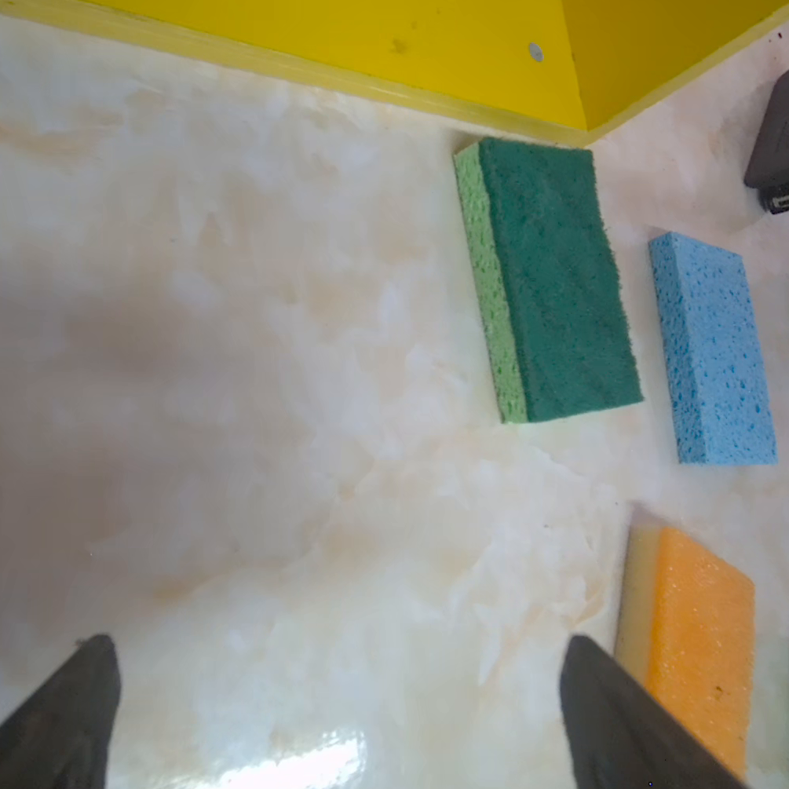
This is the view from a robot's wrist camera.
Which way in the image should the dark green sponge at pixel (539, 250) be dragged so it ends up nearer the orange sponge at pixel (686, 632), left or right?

Right

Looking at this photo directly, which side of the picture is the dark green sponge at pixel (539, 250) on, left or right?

Right

